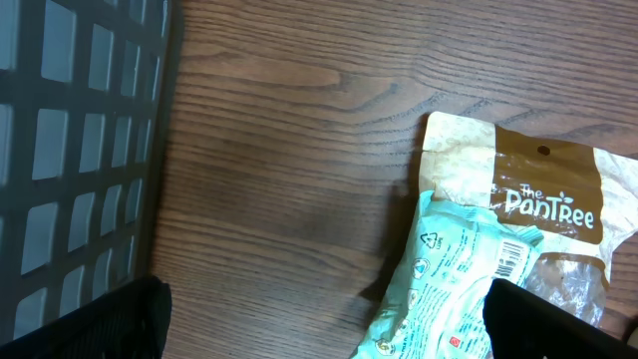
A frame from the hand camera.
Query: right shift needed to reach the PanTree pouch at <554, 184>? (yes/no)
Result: yes
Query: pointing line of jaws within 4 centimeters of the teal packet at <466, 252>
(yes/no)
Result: no
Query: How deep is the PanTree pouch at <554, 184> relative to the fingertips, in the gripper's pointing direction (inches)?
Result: 4.1 inches
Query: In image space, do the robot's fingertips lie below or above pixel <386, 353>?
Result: above
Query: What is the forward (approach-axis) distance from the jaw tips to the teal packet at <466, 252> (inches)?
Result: 2.9 inches
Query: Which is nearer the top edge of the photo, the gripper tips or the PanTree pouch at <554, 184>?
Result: the PanTree pouch at <554, 184>
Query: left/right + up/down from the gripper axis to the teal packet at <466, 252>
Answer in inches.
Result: right: 3.2 inches; down: 1.7 inches
